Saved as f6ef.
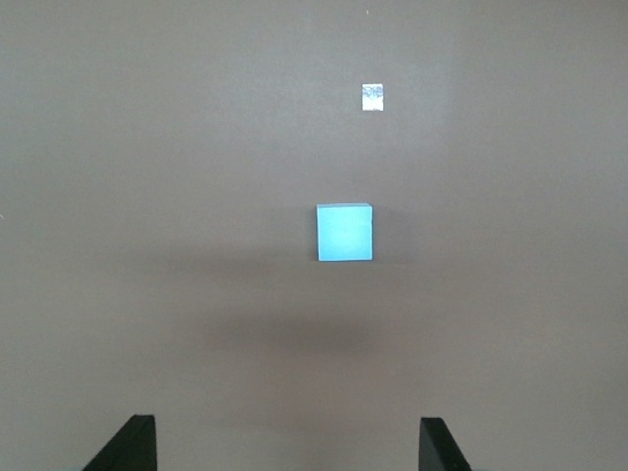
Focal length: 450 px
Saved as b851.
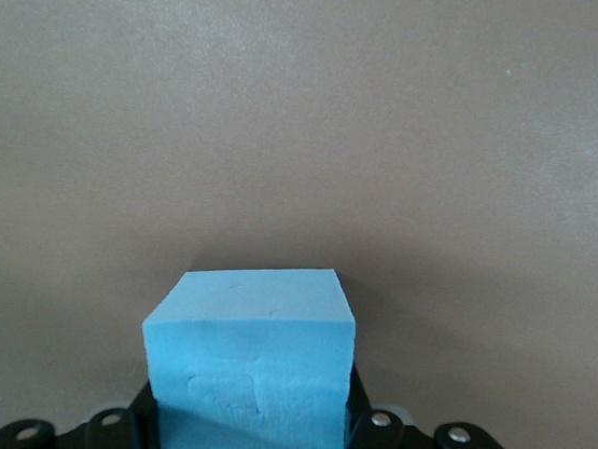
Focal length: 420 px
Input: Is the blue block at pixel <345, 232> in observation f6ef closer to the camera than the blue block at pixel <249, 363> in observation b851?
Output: No
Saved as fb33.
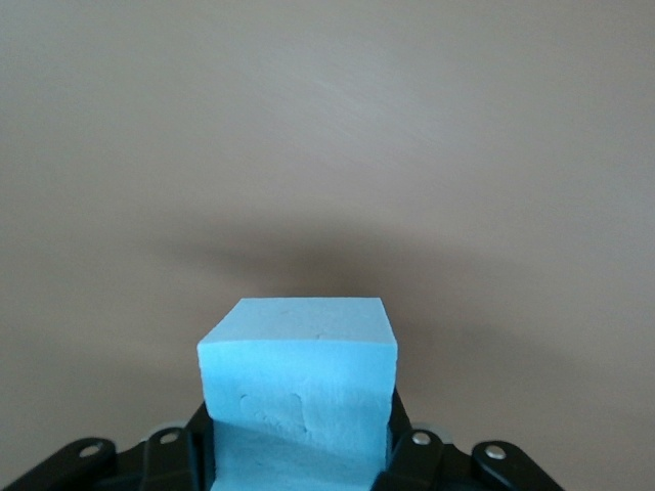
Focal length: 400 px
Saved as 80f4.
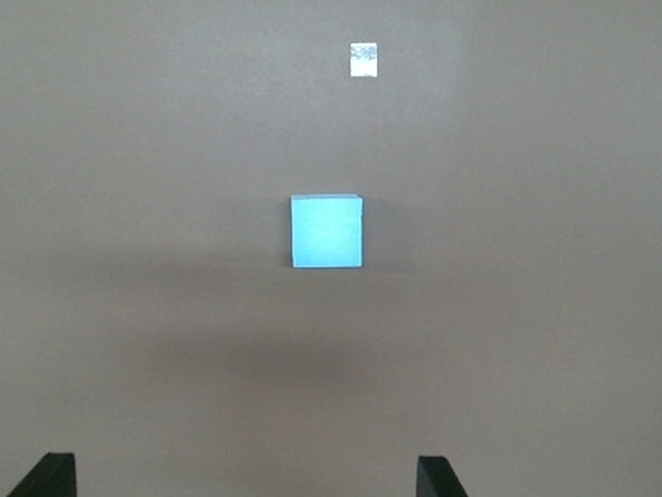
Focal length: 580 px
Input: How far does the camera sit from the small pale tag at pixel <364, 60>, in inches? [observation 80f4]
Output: 21.2
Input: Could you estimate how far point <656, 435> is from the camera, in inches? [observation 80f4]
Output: 24.9
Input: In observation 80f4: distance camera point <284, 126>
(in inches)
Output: 21.4
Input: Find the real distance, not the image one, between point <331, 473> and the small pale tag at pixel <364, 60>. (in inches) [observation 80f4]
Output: 16.5
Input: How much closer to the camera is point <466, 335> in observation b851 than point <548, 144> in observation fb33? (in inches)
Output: 1.5
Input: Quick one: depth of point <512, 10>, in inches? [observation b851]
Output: 6.2
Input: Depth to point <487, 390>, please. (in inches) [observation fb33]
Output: 9.8
